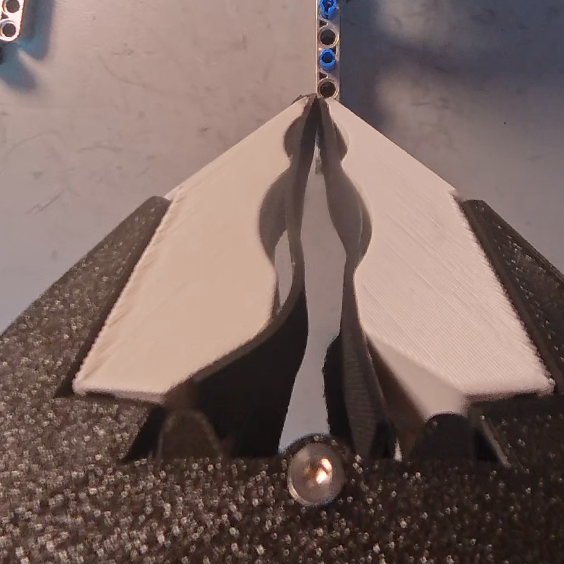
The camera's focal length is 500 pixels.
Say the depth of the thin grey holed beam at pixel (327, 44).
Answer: Depth: 14.6cm.
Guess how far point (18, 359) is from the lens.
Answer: The depth is 7.5cm.
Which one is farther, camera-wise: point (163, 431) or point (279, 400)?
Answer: My answer is point (279, 400).
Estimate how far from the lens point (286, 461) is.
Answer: Point (286, 461) sits about 6.3cm away.
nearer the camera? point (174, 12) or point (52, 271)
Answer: Point (174, 12) sits closer.
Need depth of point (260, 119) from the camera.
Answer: 16.2cm.
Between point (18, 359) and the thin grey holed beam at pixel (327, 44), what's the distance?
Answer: My estimate is 12.2cm.
